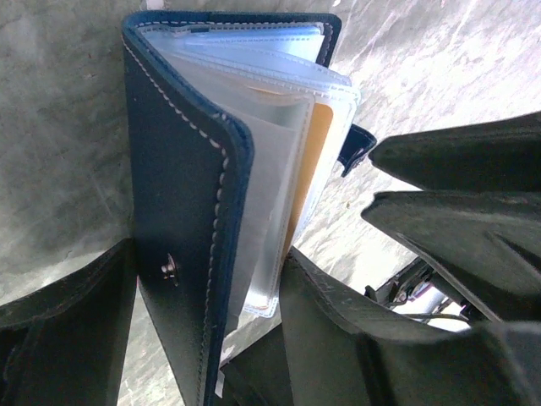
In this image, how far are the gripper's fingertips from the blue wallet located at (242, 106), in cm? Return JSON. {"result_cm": 7}
